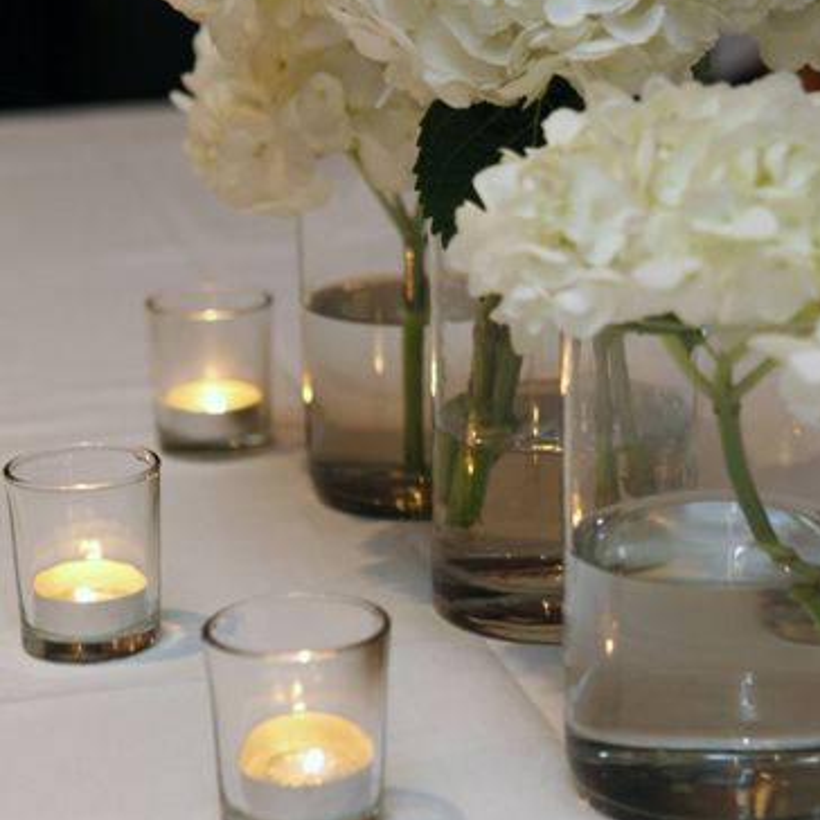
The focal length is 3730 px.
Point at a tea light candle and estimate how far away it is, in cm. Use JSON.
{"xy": [307, 769], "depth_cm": 105.2}
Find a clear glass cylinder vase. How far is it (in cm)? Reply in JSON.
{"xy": [712, 593], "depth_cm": 104.3}
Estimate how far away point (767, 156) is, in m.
0.988
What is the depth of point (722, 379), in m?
1.037
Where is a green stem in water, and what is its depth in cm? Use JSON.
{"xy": [760, 517], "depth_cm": 105.3}
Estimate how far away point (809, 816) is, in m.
1.067
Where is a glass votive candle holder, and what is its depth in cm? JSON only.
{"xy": [298, 722], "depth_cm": 104.6}
